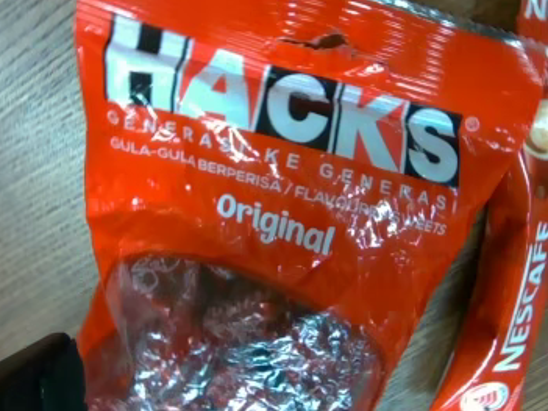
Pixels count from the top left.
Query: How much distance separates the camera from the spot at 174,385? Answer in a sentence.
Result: The z-distance from the camera to the spot at 174,385 is 13.4 cm.
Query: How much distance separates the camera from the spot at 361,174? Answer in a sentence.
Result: The z-distance from the camera to the spot at 361,174 is 11.7 cm.
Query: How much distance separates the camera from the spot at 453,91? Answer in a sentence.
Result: The z-distance from the camera to the spot at 453,91 is 12.0 cm.
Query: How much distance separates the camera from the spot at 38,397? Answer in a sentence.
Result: The z-distance from the camera to the spot at 38,397 is 8.8 cm.
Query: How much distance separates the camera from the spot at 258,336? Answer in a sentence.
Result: The z-distance from the camera to the spot at 258,336 is 12.4 cm.
